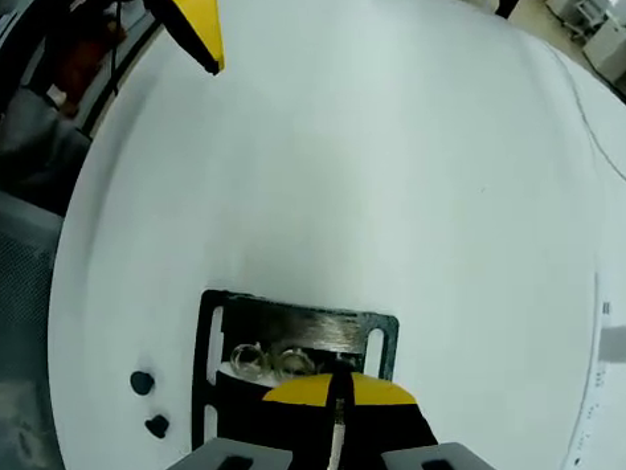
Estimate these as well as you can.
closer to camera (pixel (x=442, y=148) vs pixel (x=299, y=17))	Pixel (x=442, y=148).
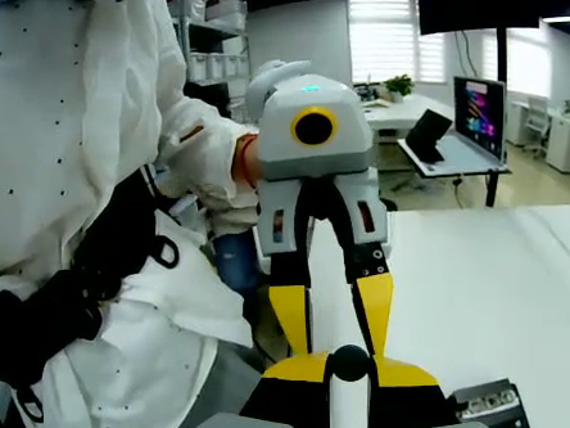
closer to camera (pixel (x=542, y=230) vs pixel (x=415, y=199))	Pixel (x=542, y=230).
